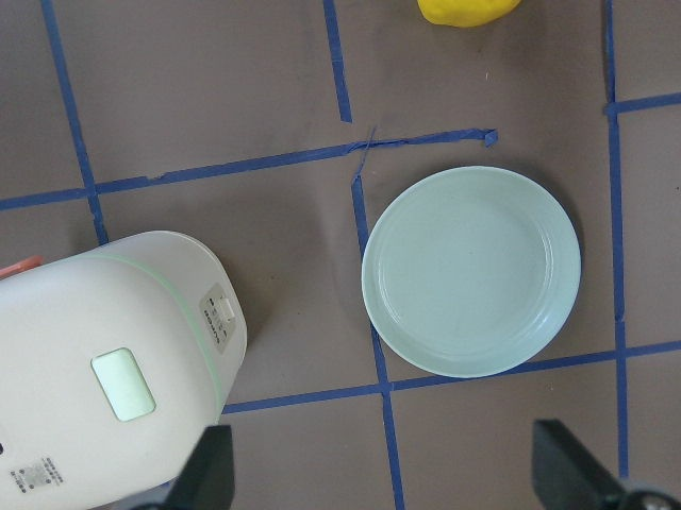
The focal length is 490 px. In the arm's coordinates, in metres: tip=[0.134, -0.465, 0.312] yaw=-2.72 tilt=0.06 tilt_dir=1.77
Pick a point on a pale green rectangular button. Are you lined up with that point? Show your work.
Pale green rectangular button: pixel (119, 374)
Spot straight below the gripper: (361, 270)
Gap right in the picture ≈ -0.150 m
Gap up in the picture ≈ -0.032 m
Picture right, in the arm's axes = (cos(yaw), sin(yaw)) = (cos(-2.72), sin(-2.72)) = (-0.912, -0.409)
Picture up, in the arm's axes = (-sin(yaw), cos(yaw)) = (0.409, -0.912)
Move = gap right × picture right + gap up × picture up = -0.150 × (-0.912, -0.409) + (-0.032) × (0.409, -0.912) = (0.124, 0.091) m
Goal = tip + move = (0.134, -0.465) + (0.124, 0.091) = (0.258, -0.374) m
Distance to move = √(0.124² + 0.091²) = 0.154 m
Lined up (within 0.02 m)? 0.154 ≥ 0.02, so no
